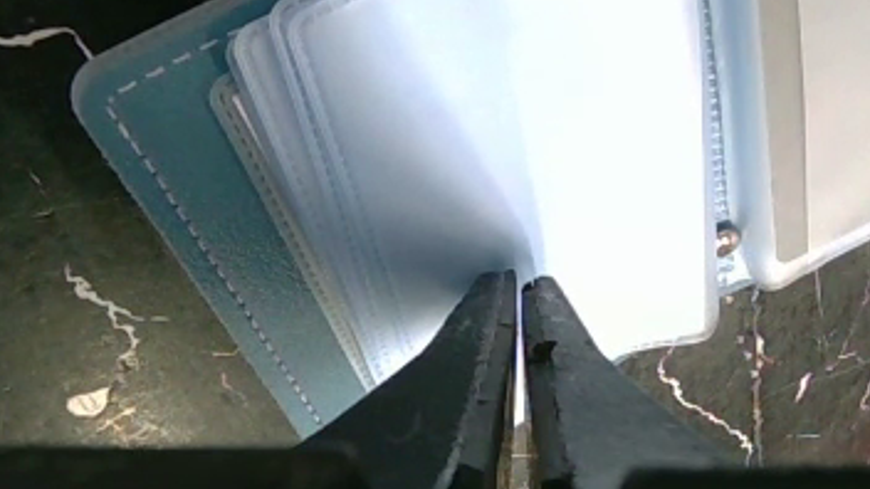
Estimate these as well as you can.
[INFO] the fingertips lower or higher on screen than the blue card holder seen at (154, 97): lower
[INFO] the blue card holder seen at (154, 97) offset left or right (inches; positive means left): 1.5
